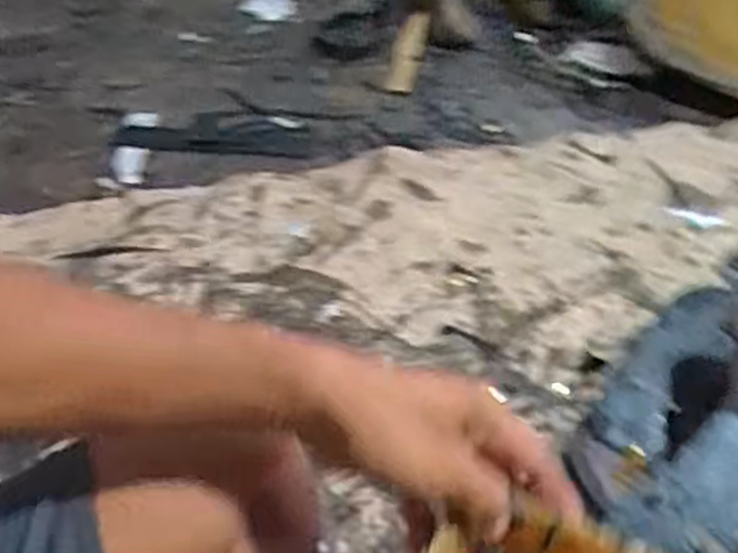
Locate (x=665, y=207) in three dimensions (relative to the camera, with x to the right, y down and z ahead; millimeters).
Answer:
(378, -90, 1029)

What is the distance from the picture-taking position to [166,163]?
112.5 cm

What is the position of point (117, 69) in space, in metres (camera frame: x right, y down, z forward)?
(-0.433, -0.358, 1.387)

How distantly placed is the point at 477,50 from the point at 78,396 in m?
1.08

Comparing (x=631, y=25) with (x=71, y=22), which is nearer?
(x=631, y=25)

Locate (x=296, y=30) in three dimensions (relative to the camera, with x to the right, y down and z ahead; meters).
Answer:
(-0.124, -0.424, 1.370)

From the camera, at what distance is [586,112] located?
122.5cm

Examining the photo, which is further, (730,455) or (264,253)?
(264,253)

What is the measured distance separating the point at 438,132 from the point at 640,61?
33.0cm

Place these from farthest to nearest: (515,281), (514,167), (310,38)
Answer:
(310,38) → (514,167) → (515,281)

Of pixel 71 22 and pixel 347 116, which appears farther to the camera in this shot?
pixel 71 22

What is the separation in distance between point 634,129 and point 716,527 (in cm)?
74.8

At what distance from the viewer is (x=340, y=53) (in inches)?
54.13

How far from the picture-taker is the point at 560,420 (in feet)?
2.60

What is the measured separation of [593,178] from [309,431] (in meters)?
0.79

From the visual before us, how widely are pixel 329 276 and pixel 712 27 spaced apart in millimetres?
704

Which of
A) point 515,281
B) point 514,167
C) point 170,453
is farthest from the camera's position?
point 514,167

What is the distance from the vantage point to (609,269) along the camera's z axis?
94.7cm

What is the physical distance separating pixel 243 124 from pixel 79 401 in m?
0.84

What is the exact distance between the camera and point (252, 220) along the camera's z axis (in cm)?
99.4

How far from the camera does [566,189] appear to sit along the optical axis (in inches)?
41.52

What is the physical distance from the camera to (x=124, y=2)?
1496mm

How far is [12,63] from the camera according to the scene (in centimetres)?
133.2
